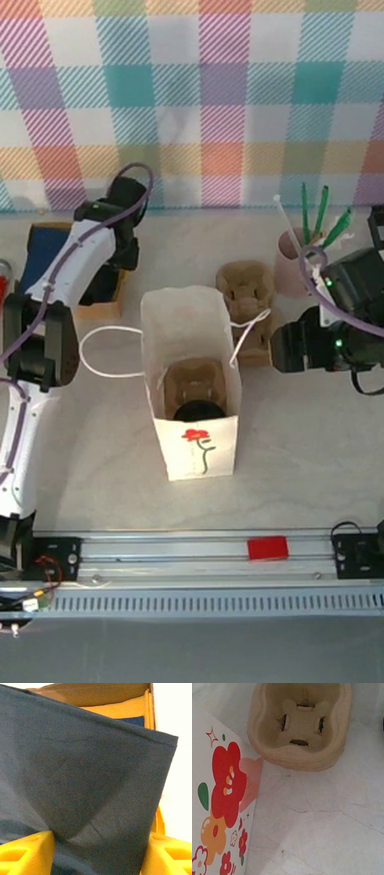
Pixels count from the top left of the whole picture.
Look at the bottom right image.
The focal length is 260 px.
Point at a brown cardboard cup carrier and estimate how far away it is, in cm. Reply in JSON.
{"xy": [300, 712], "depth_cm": 31.2}
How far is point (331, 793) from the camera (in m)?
0.343
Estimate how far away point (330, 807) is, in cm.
34.2
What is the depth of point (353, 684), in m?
0.343
